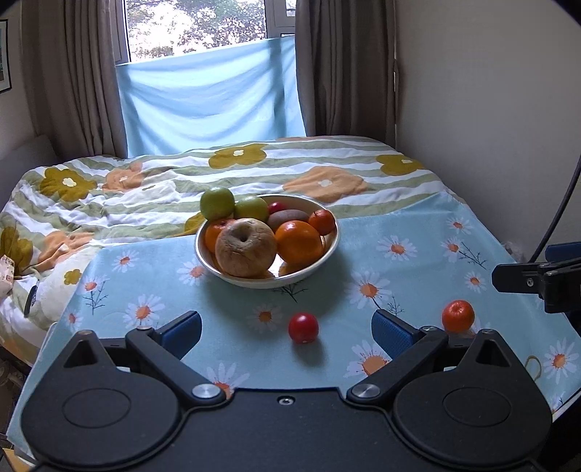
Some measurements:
How far back from the lens is the small red fruit, in inches?
10.4 inches
Roughly how far is the light blue daisy cloth at x=399, y=233 from the small red fruit at x=304, y=327 in the actual scene, in inches?
9.6 inches
Test: the small red fruit width greater than 3 inches? (Y/N)
N
What does the big tan apple measure across, in inches?
2.8 inches
Which is closer: the flowered duvet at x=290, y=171, the big tan apple?
the big tan apple
So which is further, the white bowl or the light blue daisy cloth?
the light blue daisy cloth
